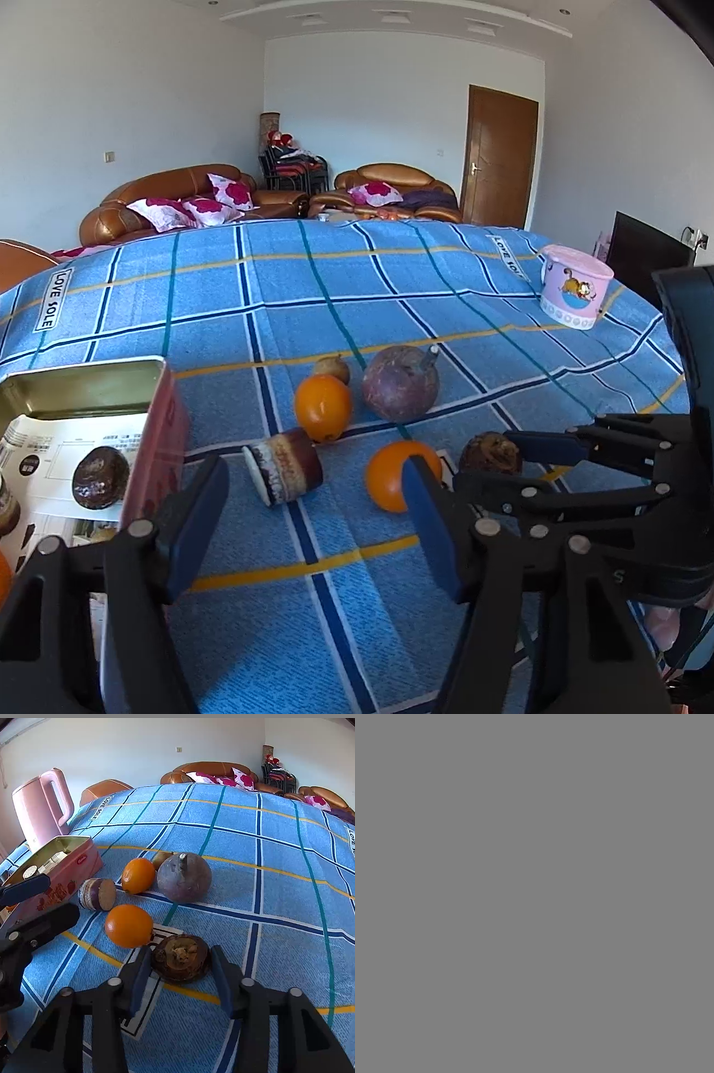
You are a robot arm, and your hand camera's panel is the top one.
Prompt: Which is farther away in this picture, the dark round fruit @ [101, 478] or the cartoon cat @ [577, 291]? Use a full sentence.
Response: Between the cartoon cat @ [577, 291] and the dark round fruit @ [101, 478], the one that lies farther from the camera is the cartoon cat.

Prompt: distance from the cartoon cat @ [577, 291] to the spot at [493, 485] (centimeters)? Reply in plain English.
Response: Straight-line distance, the cartoon cat @ [577, 291] to the spot at [493, 485]: 32.4 centimeters.

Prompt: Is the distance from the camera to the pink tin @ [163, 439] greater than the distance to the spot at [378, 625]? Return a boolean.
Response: True

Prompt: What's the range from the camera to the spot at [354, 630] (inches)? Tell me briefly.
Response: The spot at [354, 630] sits 4.1 inches from the camera.

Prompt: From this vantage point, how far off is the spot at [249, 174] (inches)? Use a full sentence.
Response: In this image, the depth of the spot at [249, 174] is roughly 137.7 inches.

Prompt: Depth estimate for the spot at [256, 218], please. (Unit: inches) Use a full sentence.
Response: The distance between the lens and the spot at [256, 218] is 97.6 inches.

